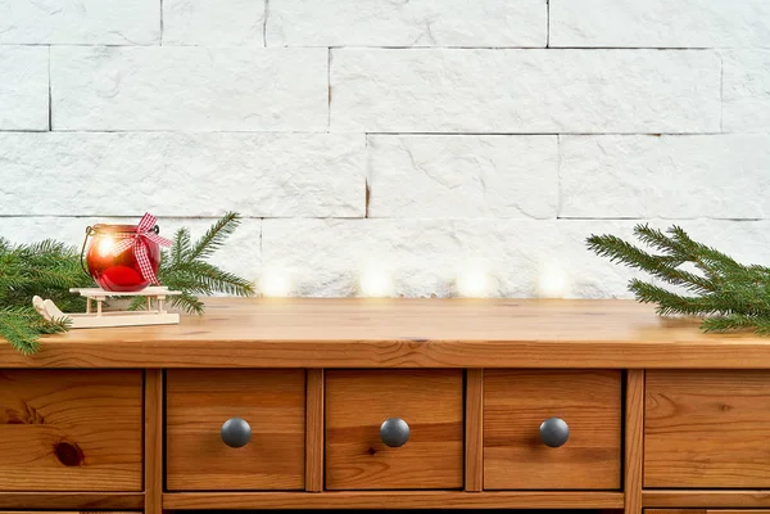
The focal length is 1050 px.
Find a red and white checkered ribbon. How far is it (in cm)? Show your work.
Position in the image: (143, 246)
Edge pixels: (143, 278), (145, 212)
Size in pixels = √((145 − 143)² + (278 − 212)²) = 66 px
Real size ≈ 7.3 cm
Distance = focal length × real size ÷ size in pixels = 1050 × 7.3 ÷ 66 = 116.1 cm
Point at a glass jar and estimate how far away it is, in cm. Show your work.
Position in the image: (121, 262)
Edge pixels: (85, 239), (157, 274)
Size in pixels = √((157 − 85)² + (274 − 239)²) = 80 px
Real size ≈ 8.9 cm
Distance = focal length × real size ÷ size in pixels = 1050 × 8.9 ÷ 80 = 116.8 cm
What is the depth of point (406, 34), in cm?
152.6
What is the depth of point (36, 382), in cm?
109.2
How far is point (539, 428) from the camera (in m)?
1.111
